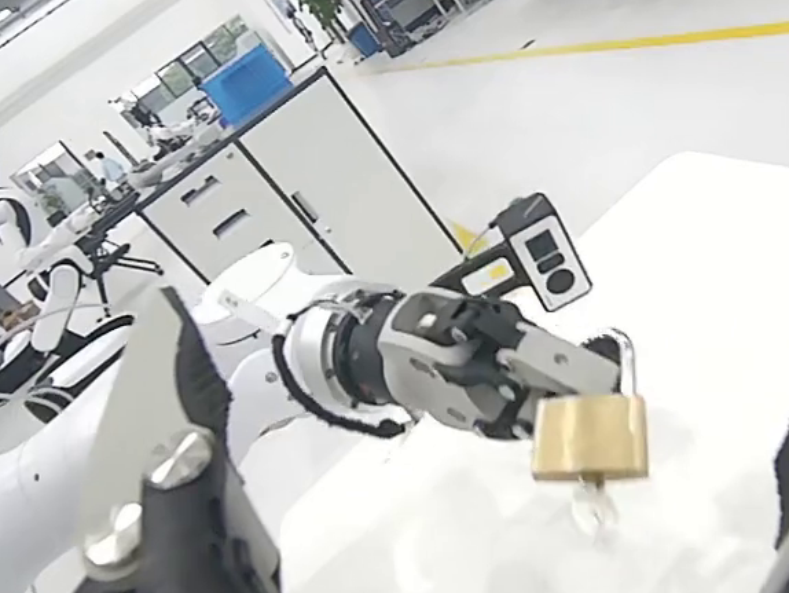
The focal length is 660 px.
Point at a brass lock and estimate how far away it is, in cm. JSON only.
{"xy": [590, 438], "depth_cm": 26.9}
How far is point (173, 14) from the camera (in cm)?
613.8
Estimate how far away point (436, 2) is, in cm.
617.2
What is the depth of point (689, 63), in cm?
280.1
